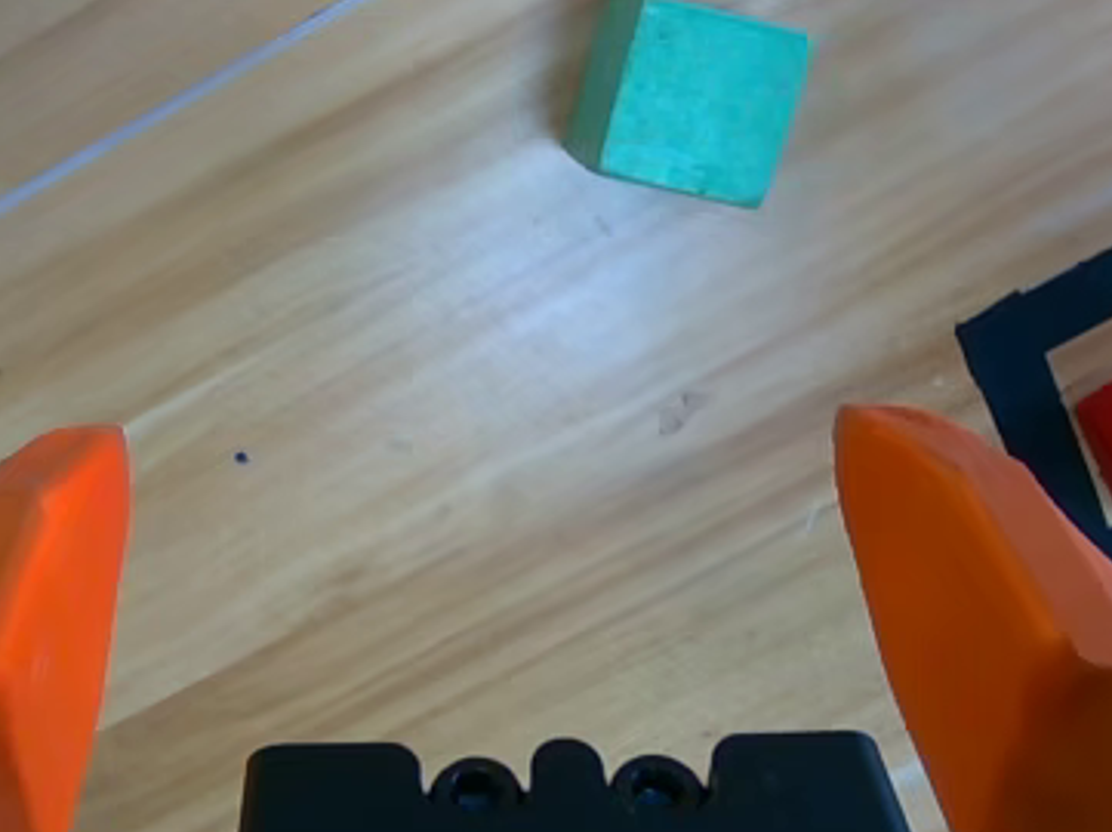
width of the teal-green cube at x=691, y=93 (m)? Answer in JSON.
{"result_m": 0.048}

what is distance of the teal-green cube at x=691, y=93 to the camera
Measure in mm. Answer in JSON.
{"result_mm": 268}

